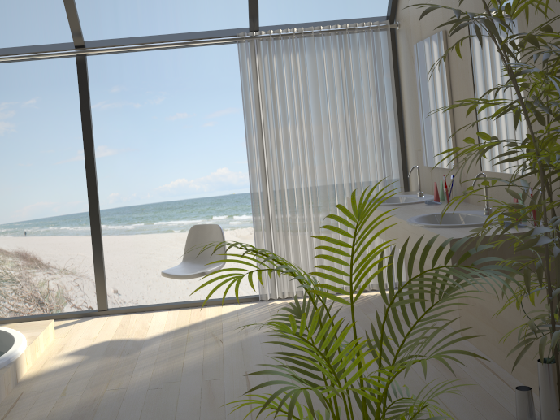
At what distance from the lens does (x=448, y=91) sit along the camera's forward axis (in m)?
4.52

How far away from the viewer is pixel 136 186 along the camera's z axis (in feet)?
51.4

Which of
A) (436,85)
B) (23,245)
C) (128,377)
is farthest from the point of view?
(23,245)

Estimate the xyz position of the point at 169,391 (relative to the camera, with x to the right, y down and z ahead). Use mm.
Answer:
(-578, 943, 3823)

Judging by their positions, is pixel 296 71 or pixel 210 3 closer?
pixel 296 71

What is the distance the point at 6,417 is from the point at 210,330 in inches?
65.1

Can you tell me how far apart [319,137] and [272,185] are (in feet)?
1.70

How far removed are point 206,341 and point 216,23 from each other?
11923 millimetres

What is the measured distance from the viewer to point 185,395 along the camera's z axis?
12.3ft

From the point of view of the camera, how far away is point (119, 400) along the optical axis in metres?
3.74

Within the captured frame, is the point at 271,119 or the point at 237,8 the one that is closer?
the point at 271,119

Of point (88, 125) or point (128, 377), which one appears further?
point (88, 125)

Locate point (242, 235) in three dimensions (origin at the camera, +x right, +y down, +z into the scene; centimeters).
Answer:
(-83, 55, 1602)

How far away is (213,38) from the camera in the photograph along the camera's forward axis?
18.1ft

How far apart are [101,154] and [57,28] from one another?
290 cm

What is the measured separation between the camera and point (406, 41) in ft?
17.6

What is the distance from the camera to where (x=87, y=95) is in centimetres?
549

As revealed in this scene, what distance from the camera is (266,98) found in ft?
18.0

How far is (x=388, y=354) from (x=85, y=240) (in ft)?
40.3

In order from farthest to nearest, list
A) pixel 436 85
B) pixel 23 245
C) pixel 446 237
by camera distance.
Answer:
pixel 23 245 > pixel 436 85 > pixel 446 237

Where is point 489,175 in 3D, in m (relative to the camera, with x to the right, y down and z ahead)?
(1.15, -0.20, 4.06)

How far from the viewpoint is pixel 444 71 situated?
4.54 m

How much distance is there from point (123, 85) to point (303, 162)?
10752mm
